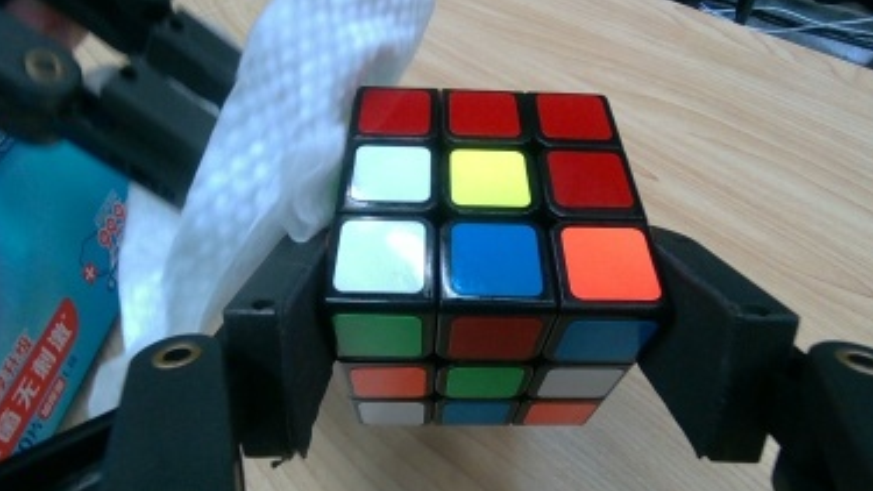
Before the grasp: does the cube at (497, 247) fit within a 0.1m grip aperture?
Yes.
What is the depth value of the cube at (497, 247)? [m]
Around 0.076m.
